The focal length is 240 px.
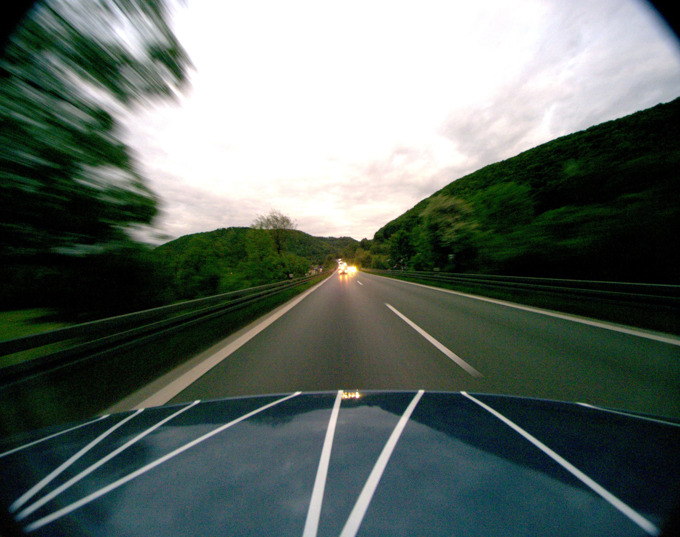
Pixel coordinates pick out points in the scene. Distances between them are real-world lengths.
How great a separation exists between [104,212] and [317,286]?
14.9m

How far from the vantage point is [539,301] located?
839 centimetres

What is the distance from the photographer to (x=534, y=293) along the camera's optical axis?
8.27 metres

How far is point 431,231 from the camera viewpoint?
23544mm

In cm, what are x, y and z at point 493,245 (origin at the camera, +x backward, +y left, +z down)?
(-1692, -1079, -181)

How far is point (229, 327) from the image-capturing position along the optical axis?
6.18 meters

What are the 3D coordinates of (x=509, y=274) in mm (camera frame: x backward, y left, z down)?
(-14191, -9984, 220)

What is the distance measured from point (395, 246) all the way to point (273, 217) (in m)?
25.9

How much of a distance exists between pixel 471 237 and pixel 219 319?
20.3 m

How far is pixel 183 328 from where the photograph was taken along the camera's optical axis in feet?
17.3

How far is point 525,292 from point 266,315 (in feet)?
31.1

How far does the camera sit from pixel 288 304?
1166cm

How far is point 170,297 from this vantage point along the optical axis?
11.5 meters

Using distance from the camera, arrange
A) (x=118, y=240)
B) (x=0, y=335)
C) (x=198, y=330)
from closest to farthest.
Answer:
(x=198, y=330), (x=118, y=240), (x=0, y=335)

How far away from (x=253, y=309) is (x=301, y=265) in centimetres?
5605

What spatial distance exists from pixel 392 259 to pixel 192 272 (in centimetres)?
4671

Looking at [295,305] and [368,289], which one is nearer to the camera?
[295,305]

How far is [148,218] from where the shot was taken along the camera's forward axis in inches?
419

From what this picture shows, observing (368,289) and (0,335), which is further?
(0,335)

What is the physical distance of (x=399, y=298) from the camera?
1195cm

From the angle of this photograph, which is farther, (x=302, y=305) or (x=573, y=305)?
(x=302, y=305)

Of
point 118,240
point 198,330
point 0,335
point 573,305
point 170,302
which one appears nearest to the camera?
point 198,330

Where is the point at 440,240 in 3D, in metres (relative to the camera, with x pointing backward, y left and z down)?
(-23.34, -9.65, -2.95)
